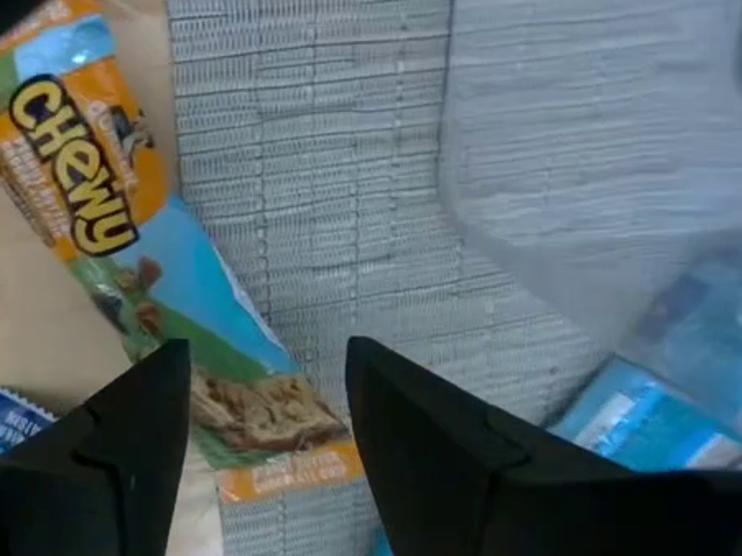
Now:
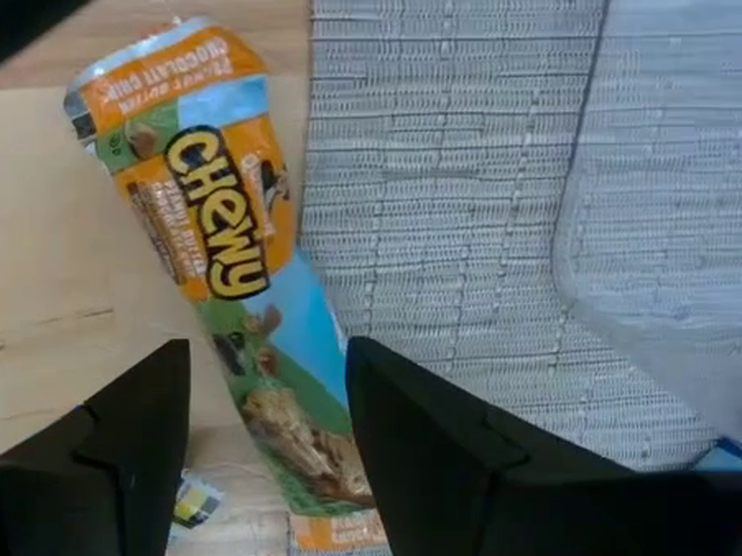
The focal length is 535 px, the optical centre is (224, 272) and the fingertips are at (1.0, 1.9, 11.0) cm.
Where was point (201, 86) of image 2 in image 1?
[37, 33]
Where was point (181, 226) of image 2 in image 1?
[38, 184]
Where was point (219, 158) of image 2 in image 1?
[64, 108]
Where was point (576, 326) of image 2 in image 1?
[472, 252]
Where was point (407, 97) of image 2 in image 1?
[271, 32]
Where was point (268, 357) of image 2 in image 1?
[149, 312]
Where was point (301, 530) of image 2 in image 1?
[225, 484]
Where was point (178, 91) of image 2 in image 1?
[14, 41]
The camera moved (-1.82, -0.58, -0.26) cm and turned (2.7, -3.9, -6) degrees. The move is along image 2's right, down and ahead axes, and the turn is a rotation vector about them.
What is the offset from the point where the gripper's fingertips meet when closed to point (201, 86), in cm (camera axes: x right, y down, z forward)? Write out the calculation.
Same point in image 1: (37, 33)
Lens distortion: small
Without the rotation = (37, 33) rotated by (-2.7, 3.9, 6) degrees = (104, 51)
Disparity in x = 104 - 201 = -97 px
Pixels from centre = 104 - 224 = -120 px
Depth = (focal length * move right - pixels from centre * move ahead) / disparity = (535 * (-1.82) - (-120) * (-0.26)) / (-97) = (-973.7 - 31.2) / (-97) = -1004.9 / (-97) = 10.4 cm
Right of the camera = (x - centre x) * depth / focal length = (201 - 224) * 10.4 / 535 = -0.4 cm
Down from the camera = (y - centre y) * depth / focal length = (86 - 272) * 10.4 / 535 = -3.6 cm
Offset = (right, down, depth) - fingertips = (-0.4, -3.6, 10.4) - (1.0, 1.9, 11.0) = (-1.4, -5.5, -0.6) cm
Between the fingers? no
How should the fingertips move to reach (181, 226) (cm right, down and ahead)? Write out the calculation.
Same point in image 1: (38, 184)
Lens distortion: small
Without the rotation = (38, 184) rotated by (-2.7, 3.9, 6) degrees = (88, 195)
Disparity in x = 88 - 181 = -93 px
Pixels from centre = 88 - 224 = -136 px
Depth = (focal length * move right - pixels from centre * move ahead) / disparity = (535 * (-1.82) - (-136) * (-0.26)) / (-93) = (-973.7 - 35.36) / (-93) = -1009.06 / (-93) = 10.9 cm
Right of the camera = (x - centre x) * depth / focal length = (181 - 224) * 10.9 / 535 = -0.9 cm
Down from the camera = (y - centre y) * depth / focal length = (226 - 272) * 10.9 / 535 = -0.9 cm
Offset = (right, down, depth) - fingertips = (-0.9, -0.9, 10.9) - (1.0, 1.9, 11.0) = (-1.9, -2.8, -0.1) cm
Between the fingers? no
